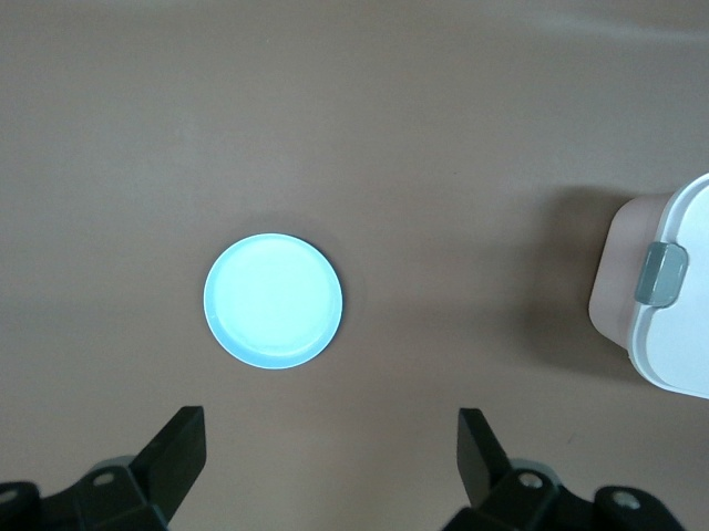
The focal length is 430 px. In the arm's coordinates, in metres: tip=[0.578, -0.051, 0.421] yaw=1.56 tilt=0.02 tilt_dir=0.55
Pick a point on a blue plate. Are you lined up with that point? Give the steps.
Blue plate: pixel (275, 299)
Going straight down, the gripper lands at: (347, 282)
Error right in the picture ≈ -0.099 m
Error up in the picture ≈ -0.020 m
Picture right, in the arm's axes = (cos(yaw), sin(yaw)) = (cos(1.56), sin(1.56)) = (0.011, 1.000)
Picture up, in the arm's axes = (-sin(yaw), cos(yaw)) = (-1.000, 0.011)
Move = error right × picture right + error up × picture up = -0.099 × (0.011, 1.000) + (-0.020) × (-1.000, 0.011) = (0.019, -0.099) m
Target = tip + move = (0.578, -0.051) + (0.019, -0.099) = (0.597, -0.150) m
Length of the move = √(0.019² + (-0.099)²) = 0.101 m
Lined up (within 0.02 m)? 0.101 ≥ 0.02, so no
